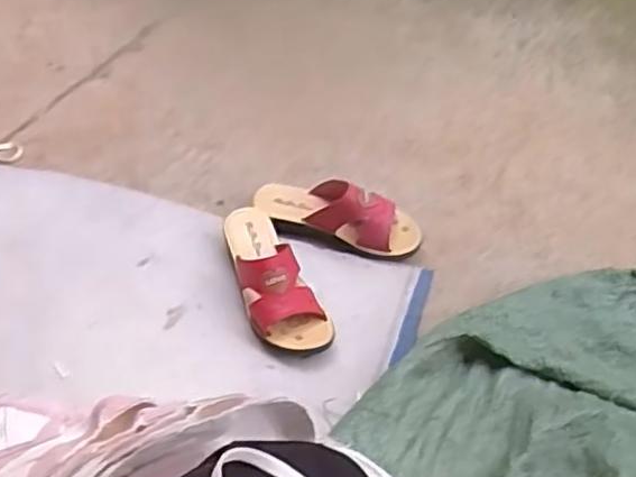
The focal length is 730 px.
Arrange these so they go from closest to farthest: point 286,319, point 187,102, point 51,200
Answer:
point 286,319 → point 51,200 → point 187,102

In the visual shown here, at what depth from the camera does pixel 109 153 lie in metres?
1.083

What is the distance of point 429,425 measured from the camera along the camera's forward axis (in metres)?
0.799

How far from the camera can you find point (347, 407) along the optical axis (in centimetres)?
81.9

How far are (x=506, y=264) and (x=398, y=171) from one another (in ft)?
0.697

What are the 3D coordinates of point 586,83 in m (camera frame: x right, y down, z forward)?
(0.442, -0.255, 1.226)

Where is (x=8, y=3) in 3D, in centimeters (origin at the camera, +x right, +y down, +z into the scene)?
(-59.3, -44.9, 139.4)

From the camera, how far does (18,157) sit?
1090 mm

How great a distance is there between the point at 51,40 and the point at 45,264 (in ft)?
1.758

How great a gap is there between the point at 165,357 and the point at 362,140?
0.459 m

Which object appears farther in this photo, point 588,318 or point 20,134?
point 20,134

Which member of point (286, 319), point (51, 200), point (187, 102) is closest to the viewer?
point (286, 319)

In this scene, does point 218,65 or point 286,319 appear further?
point 218,65

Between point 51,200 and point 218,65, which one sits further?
point 218,65

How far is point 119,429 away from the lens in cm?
57.4

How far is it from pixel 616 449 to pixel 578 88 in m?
0.660

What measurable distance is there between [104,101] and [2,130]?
16.2cm

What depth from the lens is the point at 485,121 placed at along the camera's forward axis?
1.146m

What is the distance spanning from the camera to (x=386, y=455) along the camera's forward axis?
76.9 cm

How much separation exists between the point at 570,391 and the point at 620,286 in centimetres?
16.0

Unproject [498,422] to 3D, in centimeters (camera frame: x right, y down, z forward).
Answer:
(20.2, 20.6, 81.9)

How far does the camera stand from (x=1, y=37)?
1.259 metres

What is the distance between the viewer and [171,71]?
4.032 feet
